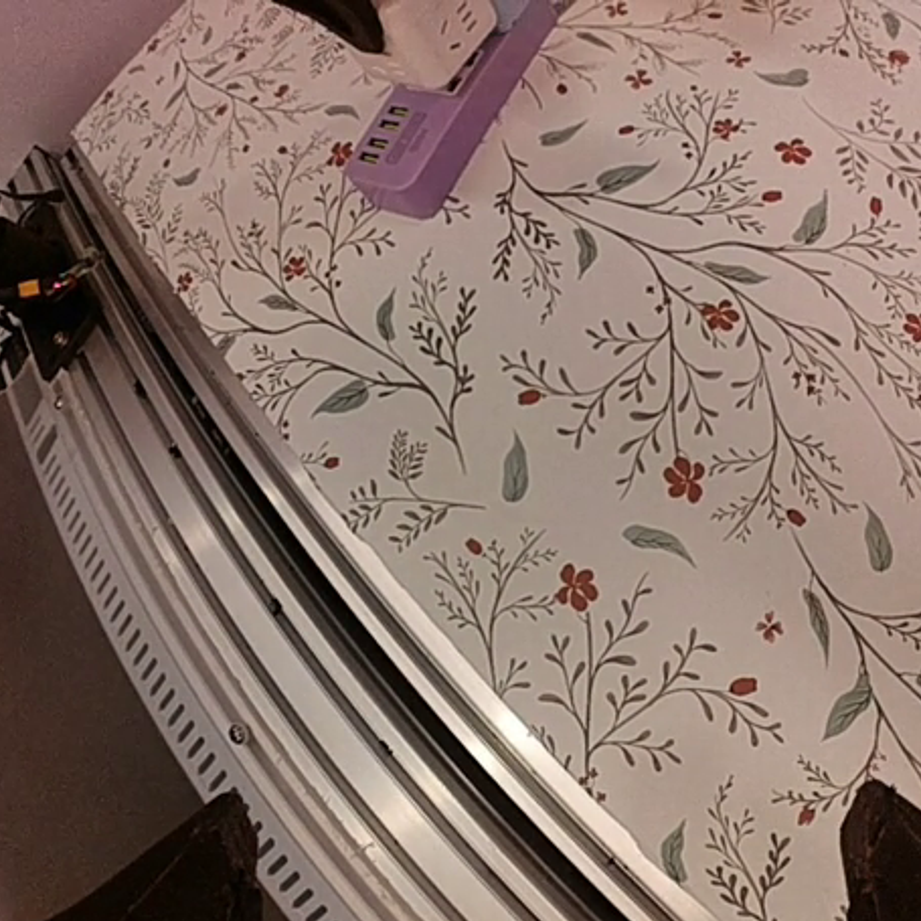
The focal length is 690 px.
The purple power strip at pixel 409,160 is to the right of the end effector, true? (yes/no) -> No
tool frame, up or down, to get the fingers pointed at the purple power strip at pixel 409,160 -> up
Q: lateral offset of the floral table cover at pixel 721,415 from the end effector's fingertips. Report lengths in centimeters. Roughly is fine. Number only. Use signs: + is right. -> 8
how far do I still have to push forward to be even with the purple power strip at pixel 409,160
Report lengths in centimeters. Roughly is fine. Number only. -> 29
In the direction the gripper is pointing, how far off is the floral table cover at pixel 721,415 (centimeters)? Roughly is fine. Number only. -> 20
